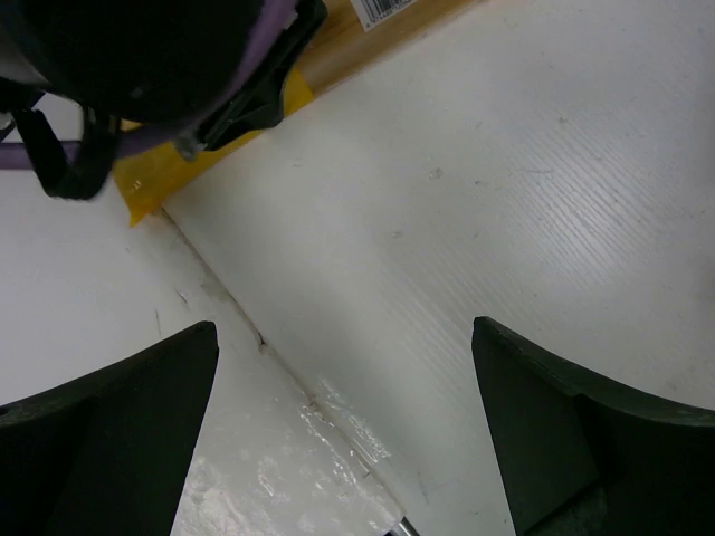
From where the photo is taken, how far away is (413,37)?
28.7 cm

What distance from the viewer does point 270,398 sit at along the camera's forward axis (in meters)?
0.300

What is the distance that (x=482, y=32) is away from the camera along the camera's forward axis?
0.917 ft

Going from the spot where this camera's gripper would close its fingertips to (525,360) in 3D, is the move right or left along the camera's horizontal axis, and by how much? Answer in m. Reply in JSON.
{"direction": "right", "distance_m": 0.044}

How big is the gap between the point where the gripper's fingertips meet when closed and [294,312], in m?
0.155

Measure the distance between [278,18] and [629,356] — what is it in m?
0.258

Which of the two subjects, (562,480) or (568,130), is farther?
(568,130)

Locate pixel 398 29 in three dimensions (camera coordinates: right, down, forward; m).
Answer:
(0.025, -0.158, 0.286)

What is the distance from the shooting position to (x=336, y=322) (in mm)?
293

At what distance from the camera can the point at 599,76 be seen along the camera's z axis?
0.871 ft

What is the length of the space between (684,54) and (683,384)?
0.194 m

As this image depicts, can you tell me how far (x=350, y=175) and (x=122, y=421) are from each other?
0.229 meters

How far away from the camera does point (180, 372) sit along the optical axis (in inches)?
4.64

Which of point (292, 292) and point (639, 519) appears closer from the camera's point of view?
point (639, 519)

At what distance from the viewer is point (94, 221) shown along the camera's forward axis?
330 mm

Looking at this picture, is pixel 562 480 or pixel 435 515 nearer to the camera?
pixel 562 480

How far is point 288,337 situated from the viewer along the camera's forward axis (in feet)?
0.982

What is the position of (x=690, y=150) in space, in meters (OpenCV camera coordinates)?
(0.194, -0.071, 0.255)

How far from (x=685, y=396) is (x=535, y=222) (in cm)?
13.1

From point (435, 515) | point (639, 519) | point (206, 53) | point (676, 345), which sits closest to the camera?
point (639, 519)

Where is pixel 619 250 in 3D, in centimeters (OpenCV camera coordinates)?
(15.5, -1.2, 26.1)

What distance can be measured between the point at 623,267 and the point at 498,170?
0.094 metres

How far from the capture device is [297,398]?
0.973ft

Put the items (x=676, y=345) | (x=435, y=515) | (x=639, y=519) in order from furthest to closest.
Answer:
(x=435, y=515) > (x=676, y=345) > (x=639, y=519)

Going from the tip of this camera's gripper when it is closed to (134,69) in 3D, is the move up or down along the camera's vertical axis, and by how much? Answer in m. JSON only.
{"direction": "up", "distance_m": 0.062}

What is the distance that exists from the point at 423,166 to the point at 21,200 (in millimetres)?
313

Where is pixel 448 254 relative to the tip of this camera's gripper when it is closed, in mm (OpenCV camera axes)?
(62, -30, 131)
